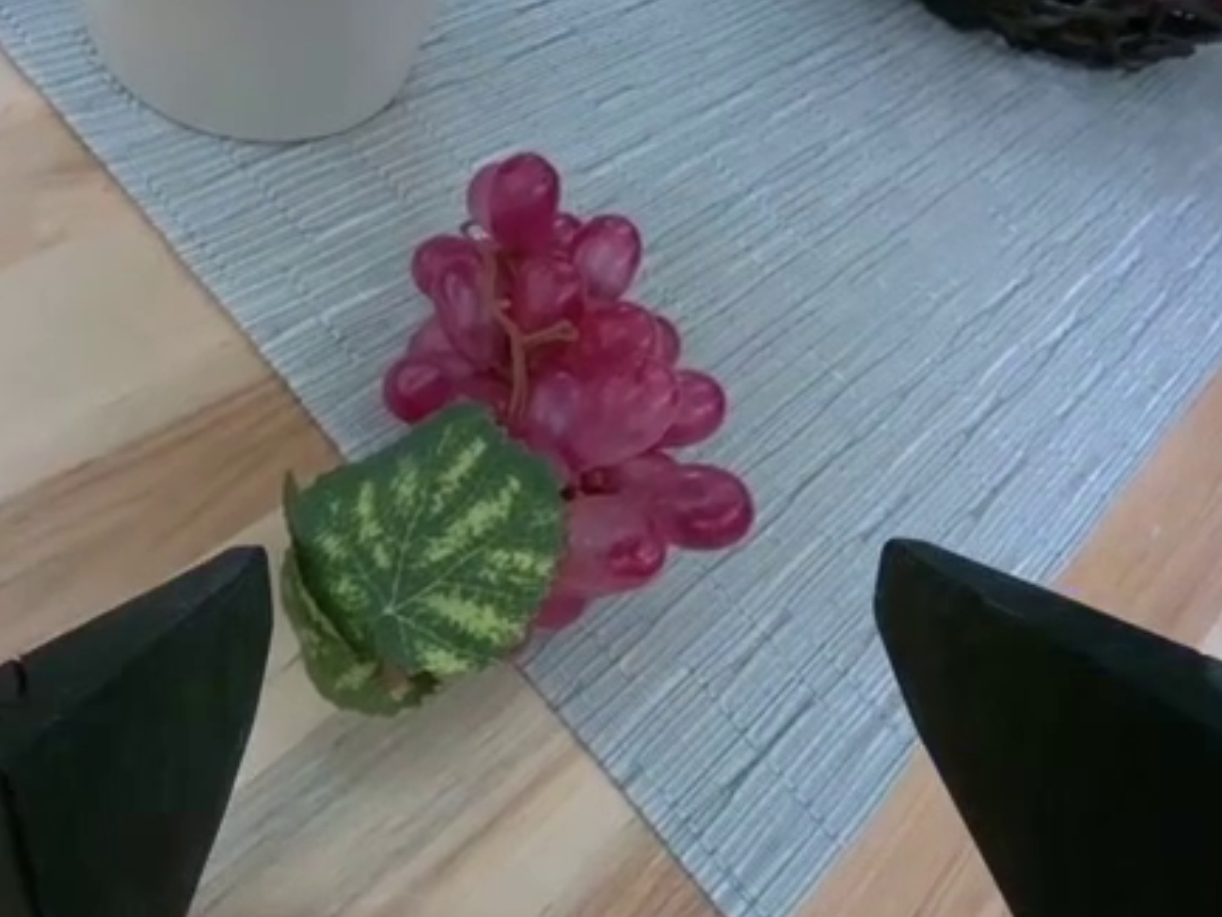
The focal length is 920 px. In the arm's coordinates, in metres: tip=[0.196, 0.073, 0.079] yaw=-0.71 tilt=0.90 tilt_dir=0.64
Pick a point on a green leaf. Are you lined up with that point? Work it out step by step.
Green leaf: at (438, 537)
Where the gripper would land if lowered vertically: (488, 676)
Offset right in the image ≈ -0.008 m
Offset up in the image ≈ 0.023 m
Image right, in the arm's axes = (cos(yaw), sin(yaw)) = (cos(-0.71), sin(-0.71)) = (0.758, -0.652)
Image up, in the arm's axes = (-sin(yaw), cos(yaw)) = (0.652, 0.758)
Move = offset right × image right + offset up × image up = -0.008 × (0.758, -0.652) + 0.023 × (0.652, 0.758) = (0.009, 0.023) m
Target = tip + move = (0.196, 0.073) + (0.009, 0.023) = (0.205, 0.096) m
Length of the move = √(0.009² + 0.023²) = 0.025 m
Lined up (within 0.02 m)? 0.025 ≥ 0.02, so no
